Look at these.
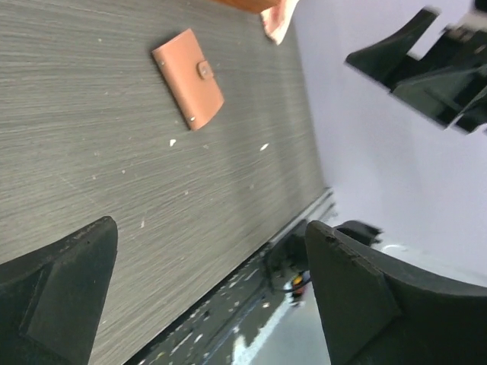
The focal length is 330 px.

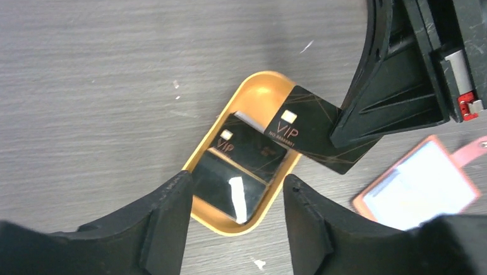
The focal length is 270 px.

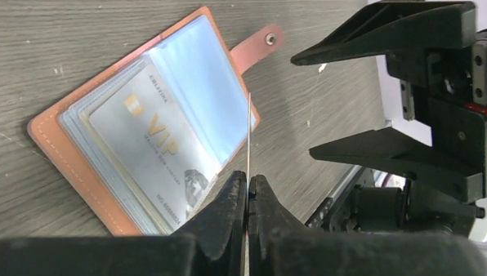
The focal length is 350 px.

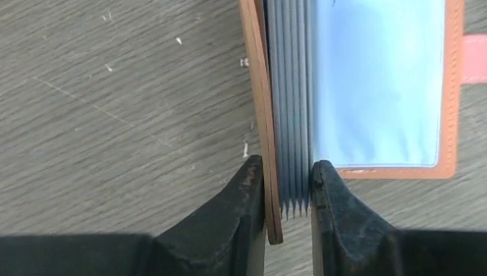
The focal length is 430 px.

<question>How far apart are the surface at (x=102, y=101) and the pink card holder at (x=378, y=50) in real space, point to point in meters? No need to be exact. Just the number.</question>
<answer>0.13</answer>
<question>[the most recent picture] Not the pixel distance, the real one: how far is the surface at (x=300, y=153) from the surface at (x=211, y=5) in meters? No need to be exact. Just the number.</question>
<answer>0.09</answer>
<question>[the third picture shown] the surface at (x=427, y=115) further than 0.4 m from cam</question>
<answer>No</answer>
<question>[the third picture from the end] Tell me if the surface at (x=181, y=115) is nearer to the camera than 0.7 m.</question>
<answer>Yes</answer>
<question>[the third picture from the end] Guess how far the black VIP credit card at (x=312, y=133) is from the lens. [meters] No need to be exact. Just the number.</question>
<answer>0.23</answer>
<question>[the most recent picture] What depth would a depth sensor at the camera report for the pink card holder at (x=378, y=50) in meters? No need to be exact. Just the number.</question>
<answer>0.18</answer>
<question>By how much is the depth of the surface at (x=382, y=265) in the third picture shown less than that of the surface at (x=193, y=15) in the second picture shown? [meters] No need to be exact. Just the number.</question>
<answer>0.34</answer>
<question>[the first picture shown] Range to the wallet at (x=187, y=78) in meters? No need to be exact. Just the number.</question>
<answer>0.39</answer>
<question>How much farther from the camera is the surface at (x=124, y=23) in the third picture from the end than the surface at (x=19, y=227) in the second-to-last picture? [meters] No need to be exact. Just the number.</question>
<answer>0.20</answer>
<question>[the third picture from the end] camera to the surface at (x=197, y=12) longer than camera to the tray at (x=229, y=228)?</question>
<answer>Yes</answer>
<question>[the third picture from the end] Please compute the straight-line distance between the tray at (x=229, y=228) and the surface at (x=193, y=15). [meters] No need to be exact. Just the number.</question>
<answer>0.28</answer>
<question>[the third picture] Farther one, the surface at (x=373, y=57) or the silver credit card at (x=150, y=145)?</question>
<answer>surface at (x=373, y=57)</answer>
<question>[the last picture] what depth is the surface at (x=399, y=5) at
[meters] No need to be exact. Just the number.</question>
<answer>0.17</answer>
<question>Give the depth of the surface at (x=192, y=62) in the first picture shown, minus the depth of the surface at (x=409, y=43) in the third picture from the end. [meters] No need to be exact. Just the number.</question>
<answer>0.23</answer>
